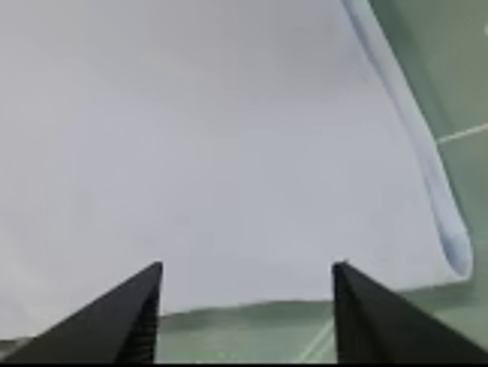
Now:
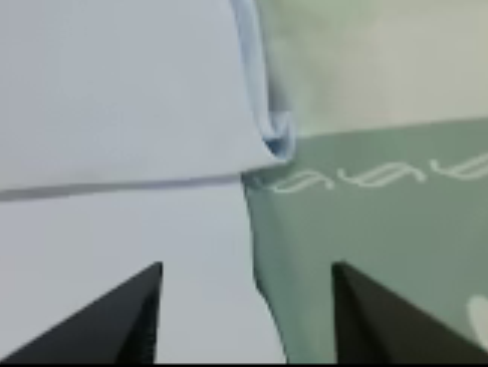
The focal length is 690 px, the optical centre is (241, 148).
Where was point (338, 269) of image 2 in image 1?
on the gripper
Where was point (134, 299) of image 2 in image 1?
on the gripper
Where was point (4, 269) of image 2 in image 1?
[19, 108]
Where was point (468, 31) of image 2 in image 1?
out of view
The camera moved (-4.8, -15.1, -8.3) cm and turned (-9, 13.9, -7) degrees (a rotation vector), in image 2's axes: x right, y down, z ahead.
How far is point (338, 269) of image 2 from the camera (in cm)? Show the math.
Match in image 1: it moves with the camera, so can't triangulate
Depth by eye ~ 19.1 cm
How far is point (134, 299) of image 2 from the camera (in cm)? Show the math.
Match in image 1: it moves with the camera, so can't triangulate
Depth by eye ~ 16.3 cm
